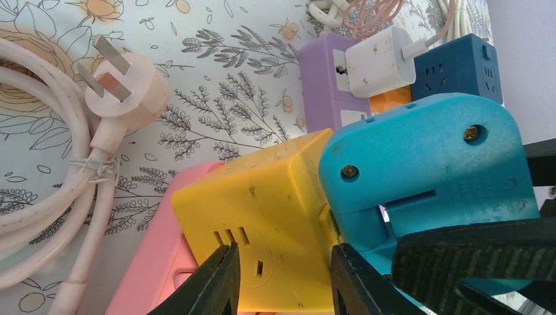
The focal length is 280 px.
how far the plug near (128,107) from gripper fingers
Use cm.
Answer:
9.7
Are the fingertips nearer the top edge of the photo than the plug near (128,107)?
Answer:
no
